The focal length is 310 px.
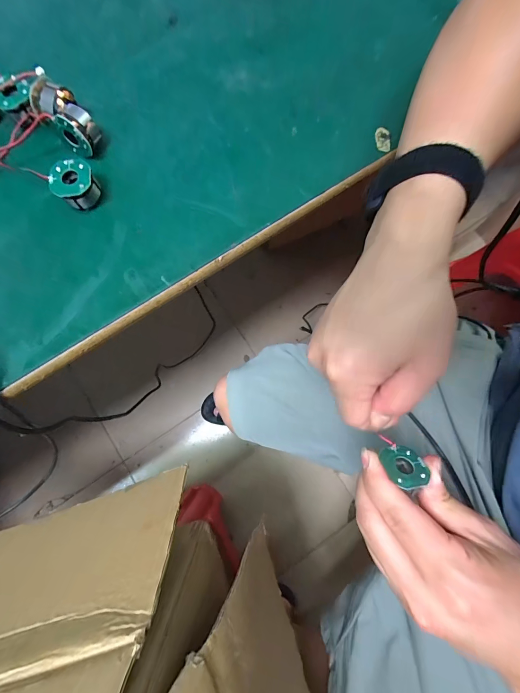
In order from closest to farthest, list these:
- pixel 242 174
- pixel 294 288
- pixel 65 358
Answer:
1. pixel 65 358
2. pixel 242 174
3. pixel 294 288

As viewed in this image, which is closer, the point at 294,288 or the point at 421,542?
the point at 421,542

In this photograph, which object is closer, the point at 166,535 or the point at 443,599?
the point at 443,599

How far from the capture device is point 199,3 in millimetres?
283

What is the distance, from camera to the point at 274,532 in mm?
918

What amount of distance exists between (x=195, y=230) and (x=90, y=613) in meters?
0.310

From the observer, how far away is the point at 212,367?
0.979 meters

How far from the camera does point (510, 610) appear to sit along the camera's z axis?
15.9 cm

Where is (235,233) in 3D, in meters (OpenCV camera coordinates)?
(-0.019, -0.088, 0.242)

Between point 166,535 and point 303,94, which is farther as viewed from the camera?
point 166,535

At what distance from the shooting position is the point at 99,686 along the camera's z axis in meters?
0.188

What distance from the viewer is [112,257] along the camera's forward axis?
241 millimetres

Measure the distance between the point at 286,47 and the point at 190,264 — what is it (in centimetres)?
22.4

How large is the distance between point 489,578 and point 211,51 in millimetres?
431

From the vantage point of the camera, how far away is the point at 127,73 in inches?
10.76

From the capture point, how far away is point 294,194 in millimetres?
252

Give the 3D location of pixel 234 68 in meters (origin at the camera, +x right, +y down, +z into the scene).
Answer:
(-0.022, -0.243, 0.274)

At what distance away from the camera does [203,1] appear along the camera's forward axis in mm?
282

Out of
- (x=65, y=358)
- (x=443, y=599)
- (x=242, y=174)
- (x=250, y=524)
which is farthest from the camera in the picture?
(x=250, y=524)

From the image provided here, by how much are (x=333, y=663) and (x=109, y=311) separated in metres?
0.585

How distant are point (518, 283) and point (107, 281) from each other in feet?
2.732

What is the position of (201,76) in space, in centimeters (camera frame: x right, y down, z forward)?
(-5.1, -23.6, 27.4)

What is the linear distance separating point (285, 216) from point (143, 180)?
0.391 ft
